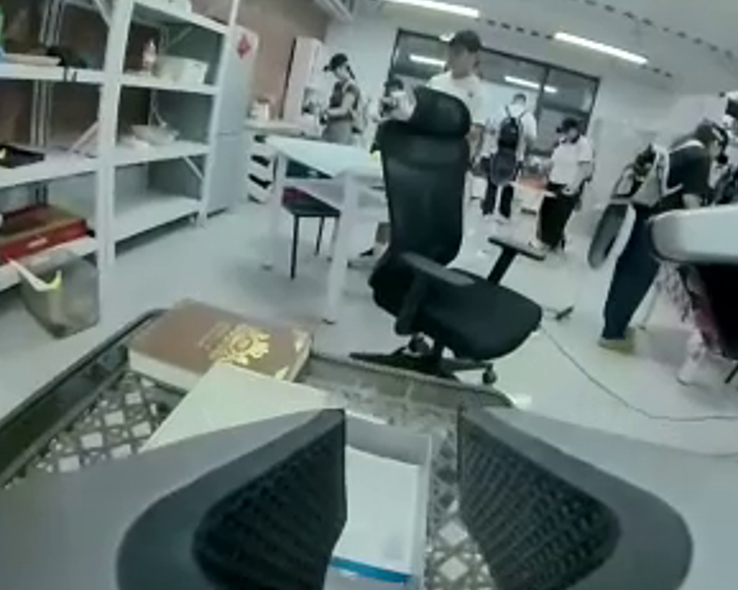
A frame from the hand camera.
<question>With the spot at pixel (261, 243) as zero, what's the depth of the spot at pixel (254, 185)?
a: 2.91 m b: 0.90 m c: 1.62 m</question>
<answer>b: 0.90 m</answer>
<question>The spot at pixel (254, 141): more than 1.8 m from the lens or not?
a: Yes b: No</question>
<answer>a: Yes</answer>
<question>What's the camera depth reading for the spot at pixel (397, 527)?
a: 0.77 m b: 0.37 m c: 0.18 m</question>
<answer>b: 0.37 m</answer>
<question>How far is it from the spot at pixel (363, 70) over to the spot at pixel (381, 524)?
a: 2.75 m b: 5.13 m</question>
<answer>b: 5.13 m</answer>
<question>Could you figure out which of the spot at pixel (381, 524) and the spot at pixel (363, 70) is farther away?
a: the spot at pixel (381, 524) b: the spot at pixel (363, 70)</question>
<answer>b: the spot at pixel (363, 70)</answer>
